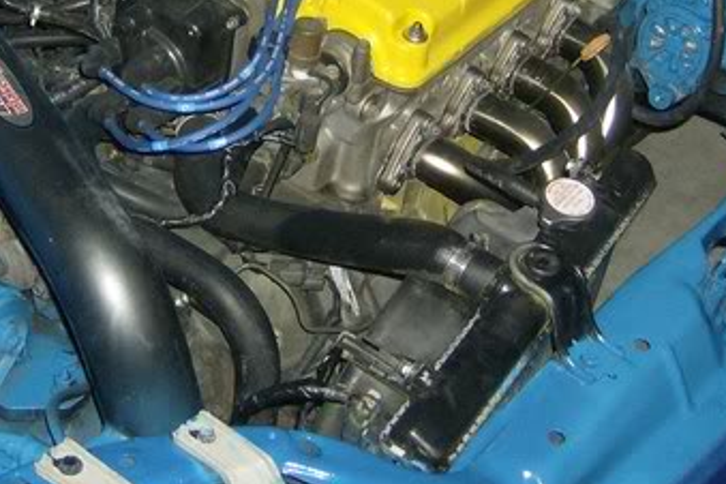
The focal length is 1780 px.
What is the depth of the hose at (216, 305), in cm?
160.3
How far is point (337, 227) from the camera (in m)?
1.56
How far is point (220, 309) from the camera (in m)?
1.56
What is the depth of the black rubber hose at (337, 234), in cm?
159.5
